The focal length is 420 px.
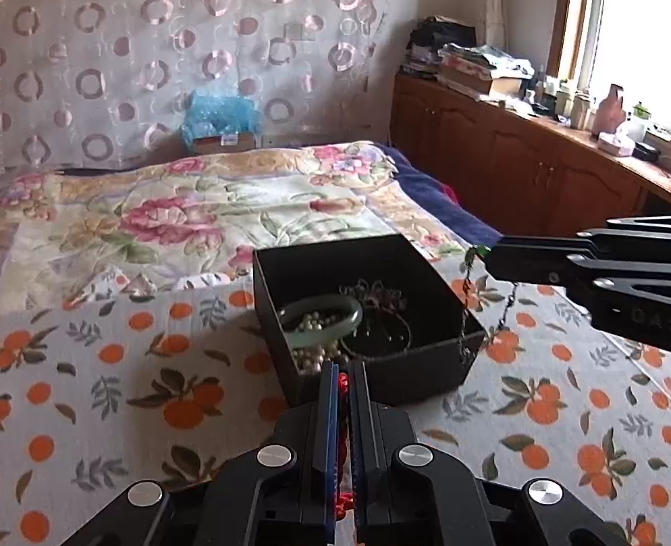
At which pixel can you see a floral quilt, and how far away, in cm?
(209,210), 107.3 cm

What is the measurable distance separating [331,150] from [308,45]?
0.803 meters

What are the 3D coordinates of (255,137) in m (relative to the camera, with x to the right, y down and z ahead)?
(-0.381, -0.641, 1.878)

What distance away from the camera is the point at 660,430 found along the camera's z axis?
0.247 metres

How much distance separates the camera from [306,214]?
1.092 metres

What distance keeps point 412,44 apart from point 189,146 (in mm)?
1318

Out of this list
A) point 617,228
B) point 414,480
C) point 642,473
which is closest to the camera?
point 414,480

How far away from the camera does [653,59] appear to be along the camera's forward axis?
1.223m

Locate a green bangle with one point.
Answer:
(356, 315)

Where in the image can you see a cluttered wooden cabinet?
(547, 156)

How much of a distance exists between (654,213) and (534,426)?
122.8 cm

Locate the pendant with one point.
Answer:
(472, 255)

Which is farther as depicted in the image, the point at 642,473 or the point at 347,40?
the point at 347,40

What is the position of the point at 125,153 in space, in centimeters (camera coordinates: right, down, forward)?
(-102.8, -58.0, 179.2)

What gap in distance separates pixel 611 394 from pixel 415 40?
2.202 m

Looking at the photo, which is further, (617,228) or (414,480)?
(617,228)

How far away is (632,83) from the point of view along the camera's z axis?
4.499 ft

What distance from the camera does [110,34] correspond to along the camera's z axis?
1.443 m

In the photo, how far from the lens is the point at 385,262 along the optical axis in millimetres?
350

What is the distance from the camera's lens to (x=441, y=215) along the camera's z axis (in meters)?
1.173

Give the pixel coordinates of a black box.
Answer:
(385, 379)

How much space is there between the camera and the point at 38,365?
0.835 ft
